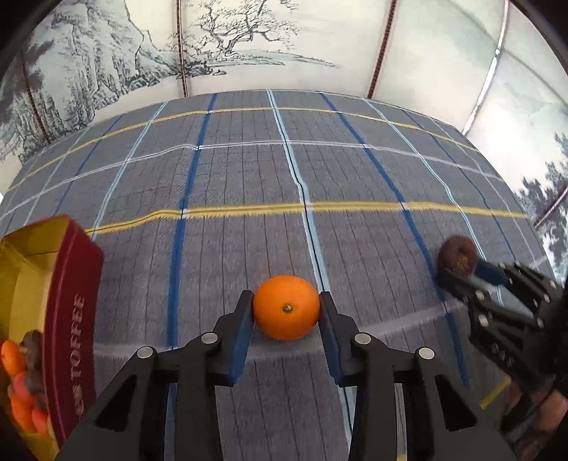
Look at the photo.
closest to cam between pixel (429, 123) and pixel (113, 150)?

pixel (113, 150)

whats closer to the camera pixel (227, 388) or pixel (342, 208)

pixel (227, 388)

Is pixel (323, 148) farther from the camera than pixel (286, 353)? Yes or no?

yes

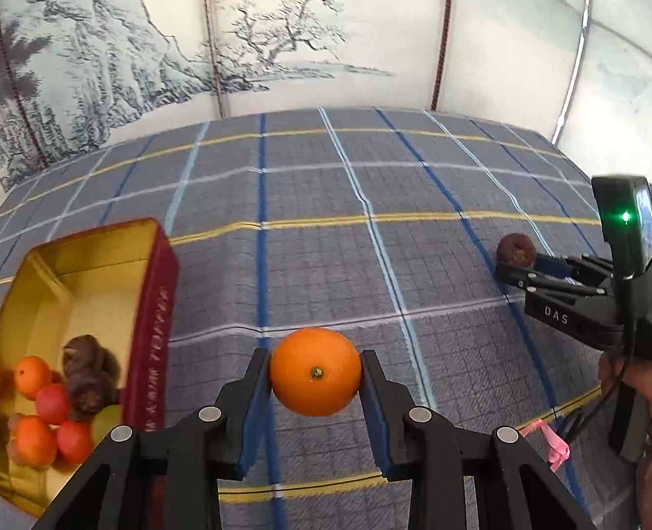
closest to cam between pixel (372, 416) and pixel (454, 361)?

pixel (372, 416)

whats closer to the camera pixel (385, 38) or pixel (390, 398)

pixel (390, 398)

